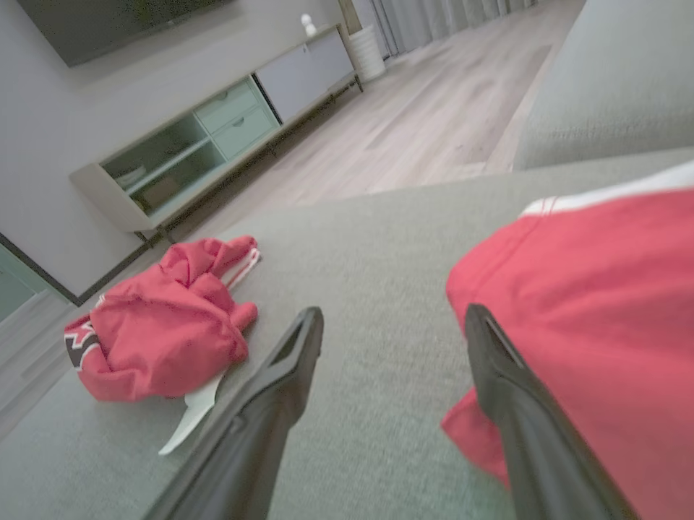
<question>Between point (363, 477) and point (628, 460), what's the distance, in metres?</question>
<answer>About 0.101 meters.</answer>
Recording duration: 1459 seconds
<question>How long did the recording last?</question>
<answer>1459 seconds</answer>
<question>Along the viewing direction, how far away is point (372, 390), in metres?</question>
<answer>About 0.180 meters.</answer>
<question>what is distance between the TV cabinet at pixel (215, 137) and point (372, 390)
(Unit: metres)</question>
<answer>About 2.116 meters.</answer>
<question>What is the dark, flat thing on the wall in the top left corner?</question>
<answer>Apparently a wall-mounted TV</answer>
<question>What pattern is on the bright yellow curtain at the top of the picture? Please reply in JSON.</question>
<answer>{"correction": "The curtain at the top is grey, not bright yellow.", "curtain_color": "grey", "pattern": "no clear pattern, just vertical folds"}</answer>
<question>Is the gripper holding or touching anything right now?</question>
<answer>The right finger seems to be up against the red fabric, but nothing is clasped between the two fingers.</answer>
<question>Distance of point (329, 125) from the lens, in metres?</question>
<answer>About 2.524 meters.</answer>
